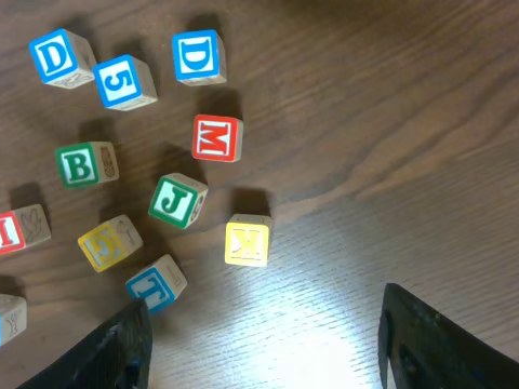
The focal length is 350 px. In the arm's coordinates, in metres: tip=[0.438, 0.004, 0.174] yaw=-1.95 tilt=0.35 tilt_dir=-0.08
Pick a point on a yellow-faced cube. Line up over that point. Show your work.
Yellow-faced cube: pixel (249, 227)
Going straight down, the gripper lands at: (282, 216)
Gap right in the image ≈ -0.022 m
Gap up in the image ≈ -0.003 m
Image right, in the arm's axes = (cos(yaw), sin(yaw)) = (cos(-1.95), sin(-1.95)) = (-0.370, -0.929)
Image up, in the arm's axes = (-sin(yaw), cos(yaw)) = (0.929, -0.370)
Move = gap right × image right + gap up × image up = -0.022 × (-0.370, -0.929) + (-0.003) × (0.929, -0.370) = (0.005, 0.022) m
Goal = tip + move = (0.438, 0.004) + (0.005, 0.022) = (0.443, 0.026) m
Distance to move = √(0.005² + 0.022²) = 0.023 m
Lined up before the move (within 0.02 m)? 0.023 ≥ 0.02, so no
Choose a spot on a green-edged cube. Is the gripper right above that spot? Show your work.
Green-edged cube: pixel (88, 163)
Going straight down, the gripper lands at: (282, 216)
Gap right in the image ≈ -0.141 m
Gap up in the image ≈ 0.040 m
Image right, in the arm's axes = (cos(yaw), sin(yaw)) = (cos(-1.95), sin(-1.95)) = (-0.370, -0.929)
Image up, in the arm's axes = (-sin(yaw), cos(yaw)) = (0.929, -0.370)
Move = gap right × image right + gap up × image up = -0.141 × (-0.370, -0.929) + 0.040 × (0.929, -0.370) = (0.089, 0.116) m
Goal = tip + move = (0.438, 0.004) + (0.089, 0.116) = (0.527, 0.120) m
Distance to move = √(0.089² + 0.116²) = 0.146 m
Lined up (within 0.02 m)? 0.146 ≥ 0.02, so no
